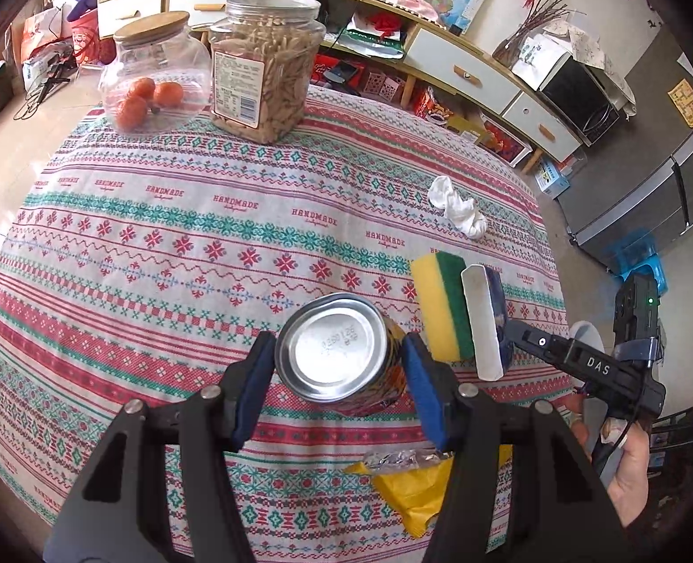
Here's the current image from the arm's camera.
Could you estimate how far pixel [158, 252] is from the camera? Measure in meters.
0.173
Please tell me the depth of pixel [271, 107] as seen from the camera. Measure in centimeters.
20.7
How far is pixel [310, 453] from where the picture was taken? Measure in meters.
0.159
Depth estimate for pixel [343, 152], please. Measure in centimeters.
26.9
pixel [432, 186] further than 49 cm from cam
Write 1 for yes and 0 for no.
0
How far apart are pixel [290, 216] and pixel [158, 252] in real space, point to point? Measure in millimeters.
112
